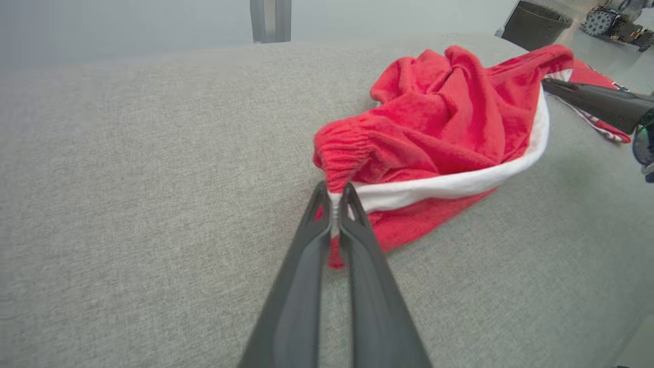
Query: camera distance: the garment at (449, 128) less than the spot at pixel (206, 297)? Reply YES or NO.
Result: NO
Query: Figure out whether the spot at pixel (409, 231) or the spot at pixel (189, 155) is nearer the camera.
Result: the spot at pixel (409, 231)
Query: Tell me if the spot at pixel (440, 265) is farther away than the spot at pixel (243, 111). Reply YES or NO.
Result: NO
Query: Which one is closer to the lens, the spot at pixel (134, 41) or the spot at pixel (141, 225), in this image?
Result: the spot at pixel (141, 225)
